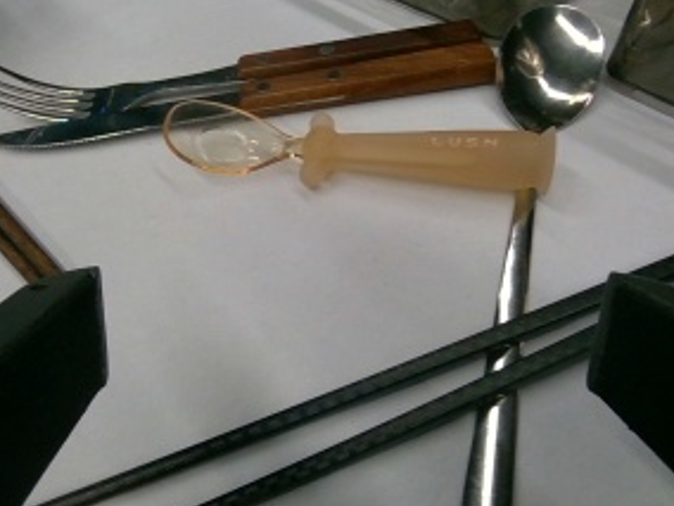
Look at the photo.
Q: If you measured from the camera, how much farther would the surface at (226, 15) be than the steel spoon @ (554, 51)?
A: 6.3 centimetres
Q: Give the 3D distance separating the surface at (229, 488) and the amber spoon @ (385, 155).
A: 10.7 centimetres
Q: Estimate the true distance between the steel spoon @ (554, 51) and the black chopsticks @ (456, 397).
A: 12.7 centimetres
